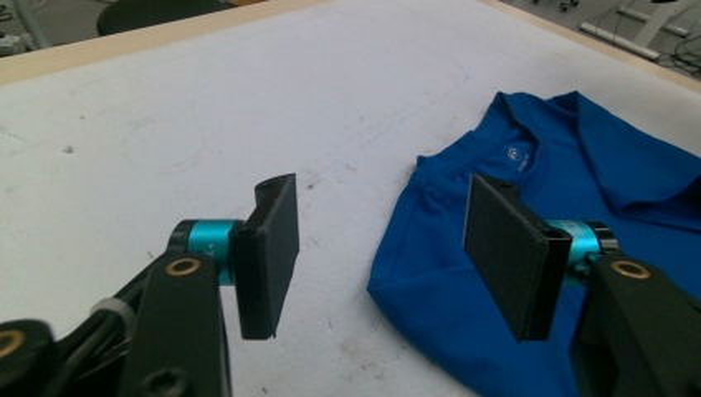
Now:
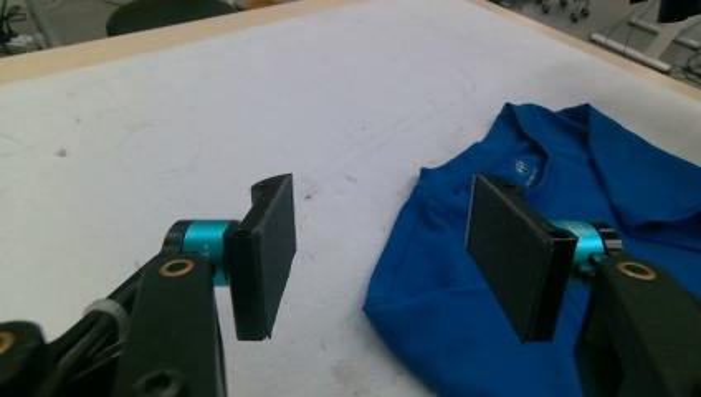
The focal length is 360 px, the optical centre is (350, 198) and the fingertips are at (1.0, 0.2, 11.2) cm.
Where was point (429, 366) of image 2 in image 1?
[430, 340]
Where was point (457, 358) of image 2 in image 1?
[456, 332]
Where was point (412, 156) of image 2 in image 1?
[408, 145]
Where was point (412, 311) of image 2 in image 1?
[414, 290]
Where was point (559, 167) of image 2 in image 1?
[550, 153]
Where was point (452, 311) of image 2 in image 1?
[451, 289]
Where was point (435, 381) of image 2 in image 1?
[437, 354]
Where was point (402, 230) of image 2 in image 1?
[401, 216]
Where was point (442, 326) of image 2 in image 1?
[442, 303]
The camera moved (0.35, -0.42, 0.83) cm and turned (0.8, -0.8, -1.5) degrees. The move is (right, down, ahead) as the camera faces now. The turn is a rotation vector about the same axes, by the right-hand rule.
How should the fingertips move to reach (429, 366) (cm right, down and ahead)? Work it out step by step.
In image 1: (430, 340)
Lens distortion: small
Without the rotation = (430, 340) rotated by (-0.8, 0.8, 1.5) degrees = (432, 348)
Shift in y = 348 - 366 = -18 px
Pixels from centre = 348 - 198 = 150 px
Depth = (focal length · move down - pixels from centre · move ahead) / shift = (360 · (-0.42) - 150 · 0.83) / (-18) = (-151.2 - 124.5) / (-18) = -275.7 / (-18) = 15.3 cm
Right of the camera = (x - centre x) · depth / focal length = (429 - 350) · 15.3 / 360 = 3.4 cm
Down from the camera = (y - centre y) · depth / focal length = (366 - 198) · 15.3 / 360 = 7.1 cm
From the fingertips = (right, down, depth) - fingertips = (3.4, 7.1, 15.3) - (1.0, 0.2, 11.2) = (2.4, 6.9, 4.1) cm
Between the fingers? no
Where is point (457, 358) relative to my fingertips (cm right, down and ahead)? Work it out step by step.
In image 1: (456, 332)
Lens distortion: small
Without the rotation = (456, 332) rotated by (-0.8, 0.8, 1.5) degrees = (458, 341)
Shift in y = 341 - 358 = -17 px
Pixels from centre = 341 - 198 = 143 px
Depth = (focal length · move down - pixels from centre · move ahead) / shift = (360 · (-0.42) - 143 · 0.83) / (-17) = (-151.2 - 118.69) / (-17) = -269.89 / (-17) = 15.9 cm
Right of the camera = (x - centre x) · depth / focal length = (457 - 350) · 15.9 / 360 = 4.7 cm
Down from the camera = (y - centre y) · depth / focal length = (358 - 198) · 15.9 / 360 = 7.1 cm
From the fingertips = (right, down, depth) - fingertips = (4.7, 7.1, 15.9) - (1.0, 0.2, 11.2) = (3.7, 6.9, 4.7) cm
Between the fingers? no
